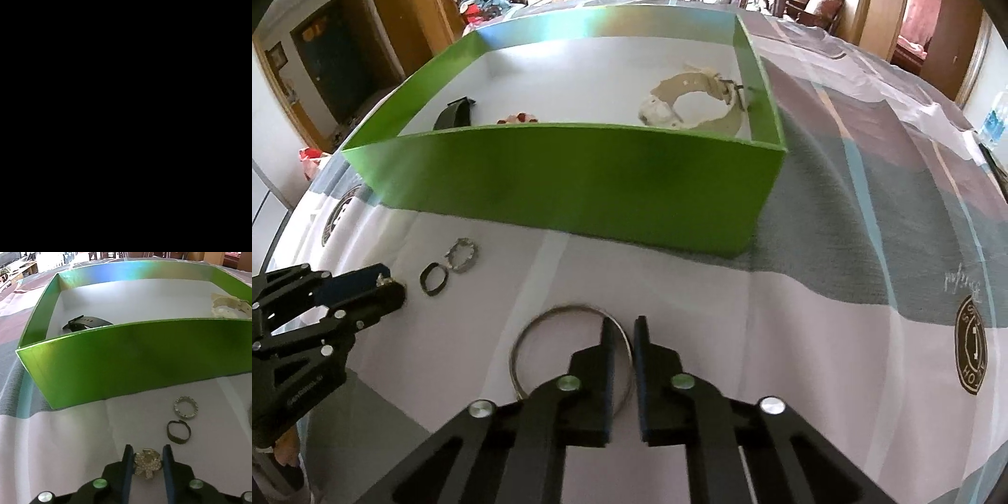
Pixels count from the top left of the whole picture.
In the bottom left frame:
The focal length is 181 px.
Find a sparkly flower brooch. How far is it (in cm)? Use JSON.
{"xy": [146, 463], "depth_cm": 12.4}
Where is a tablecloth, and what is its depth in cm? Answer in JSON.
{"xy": [29, 452], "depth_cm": 12.6}
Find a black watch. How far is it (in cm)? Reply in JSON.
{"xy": [85, 322], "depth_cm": 17.1}
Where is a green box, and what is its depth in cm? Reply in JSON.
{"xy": [146, 356], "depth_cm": 13.0}
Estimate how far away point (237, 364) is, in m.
0.17
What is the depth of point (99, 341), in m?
0.11
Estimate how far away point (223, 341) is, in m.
0.14
